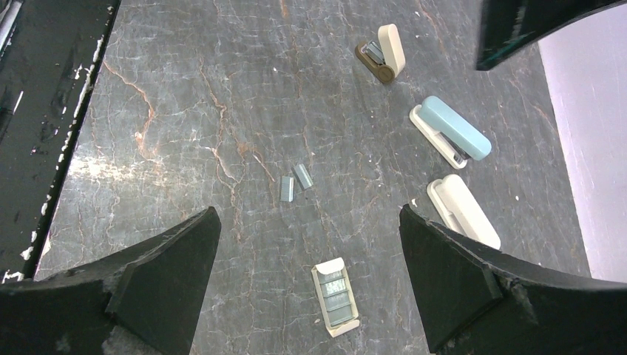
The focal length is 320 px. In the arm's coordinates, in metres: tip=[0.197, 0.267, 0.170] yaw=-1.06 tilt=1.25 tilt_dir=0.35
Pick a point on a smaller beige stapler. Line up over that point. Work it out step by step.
Smaller beige stapler: at (381, 58)
Spot straight below the gripper: (233, 249)
Error right in the image: about 0.167 m
Error up in the image: about 0.247 m
Image right, in the arm's axes = (cos(yaw), sin(yaw)) = (cos(-1.06), sin(-1.06)) = (0.489, -0.872)
Image up, in the arm's axes = (-sin(yaw), cos(yaw)) = (0.872, 0.489)
Move = error right * image right + error up * image up = 0.167 * (0.489, -0.872) + 0.247 * (0.872, 0.489) = (0.297, -0.025) m
New position = tip + move = (0.197, 0.267) + (0.297, -0.025) = (0.494, 0.242) m
Length of the move = sqrt(0.297^2 + (-0.025)^2) = 0.298 m
Lined up already (within 0.02 m)? 0.298 >= 0.02, so no
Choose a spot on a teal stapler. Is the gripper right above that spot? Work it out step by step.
Teal stapler: at (455, 138)
Spot straight below the gripper: (233, 249)
Error right in the image: about 0.260 m
Error up in the image: about 0.144 m
Image right, in the arm's axes = (cos(yaw), sin(yaw)) = (cos(-1.06), sin(-1.06)) = (0.489, -0.872)
Image up, in the arm's axes = (-sin(yaw), cos(yaw)) = (0.872, 0.489)
Move = error right * image right + error up * image up = 0.260 * (0.489, -0.872) + 0.144 * (0.872, 0.489) = (0.253, -0.156) m
New position = tip + move = (0.197, 0.267) + (0.253, -0.156) = (0.450, 0.111) m
Length of the move = sqrt(0.253^2 + (-0.156)^2) = 0.297 m
Lined up (within 0.02 m)? 0.297 >= 0.02, so no
